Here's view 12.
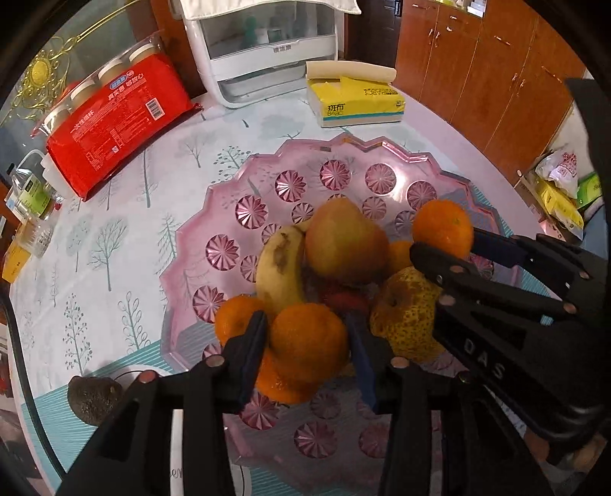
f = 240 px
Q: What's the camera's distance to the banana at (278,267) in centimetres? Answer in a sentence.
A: The camera depth at the banana at (278,267) is 17 cm.
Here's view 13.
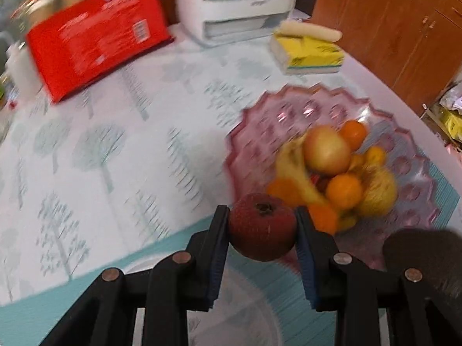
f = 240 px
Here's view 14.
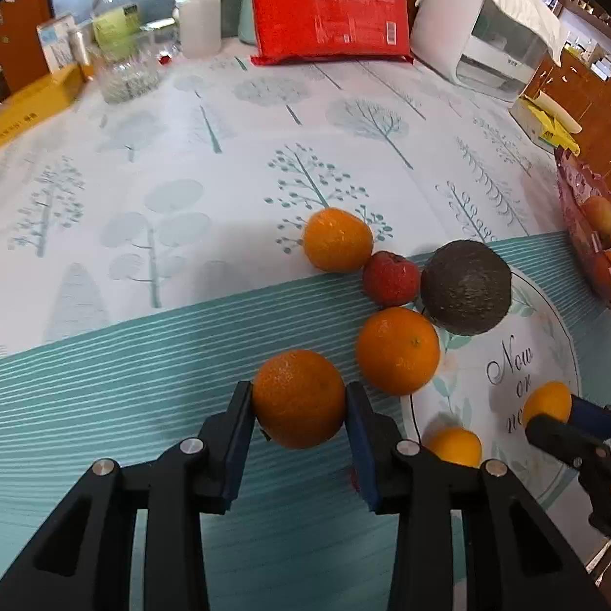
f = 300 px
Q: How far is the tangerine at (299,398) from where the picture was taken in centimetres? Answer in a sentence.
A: From the viewpoint of this photo, the tangerine at (299,398) is 11 cm away.
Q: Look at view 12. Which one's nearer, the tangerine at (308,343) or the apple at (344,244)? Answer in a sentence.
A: Of the tangerine at (308,343) and the apple at (344,244), the shallower in depth is the tangerine.
